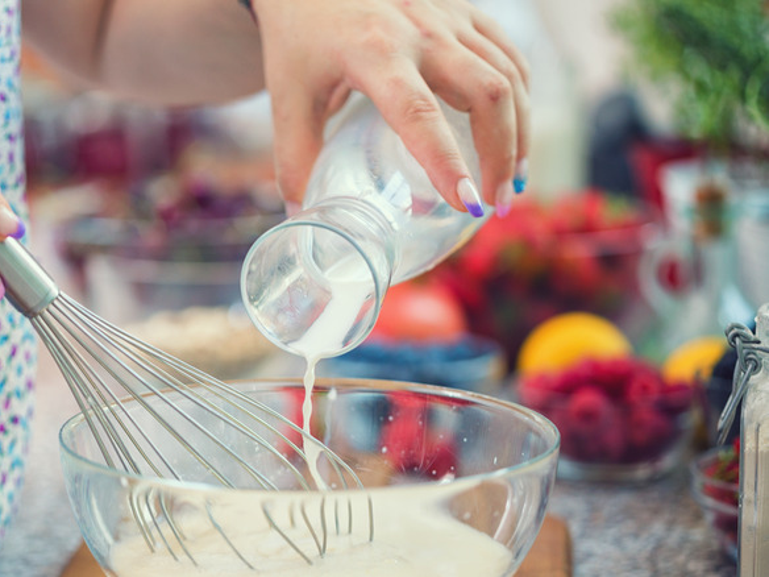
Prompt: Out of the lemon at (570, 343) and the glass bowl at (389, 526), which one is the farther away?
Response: lemon

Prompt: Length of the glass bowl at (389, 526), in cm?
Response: 19.2

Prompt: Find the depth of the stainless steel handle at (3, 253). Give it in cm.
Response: 59.6

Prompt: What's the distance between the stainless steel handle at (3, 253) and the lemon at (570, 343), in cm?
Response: 59.1

